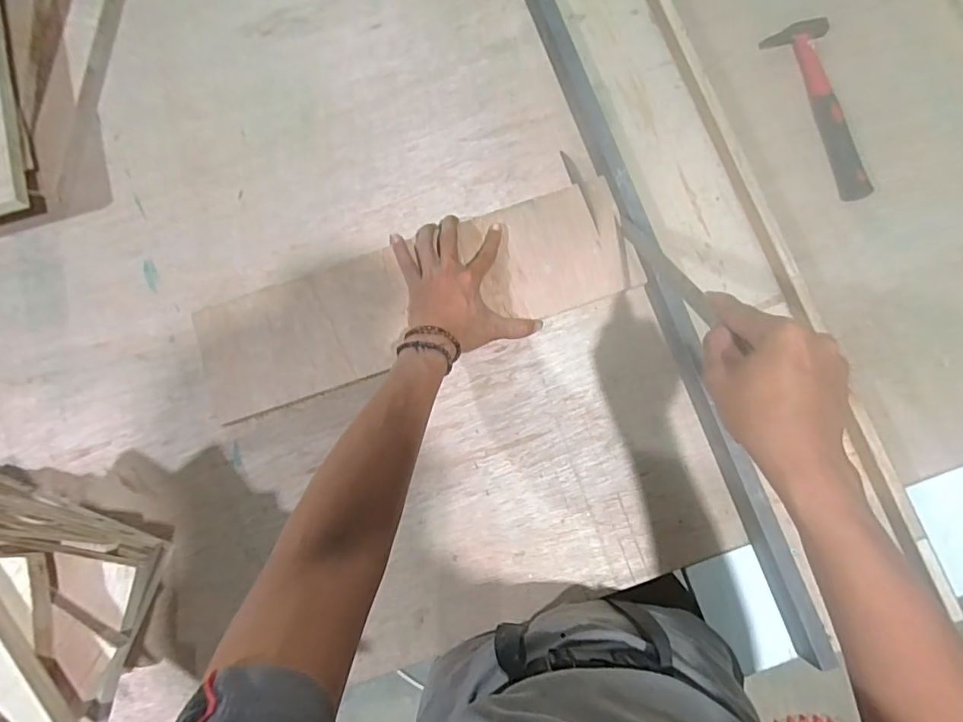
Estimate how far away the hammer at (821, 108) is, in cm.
64.0
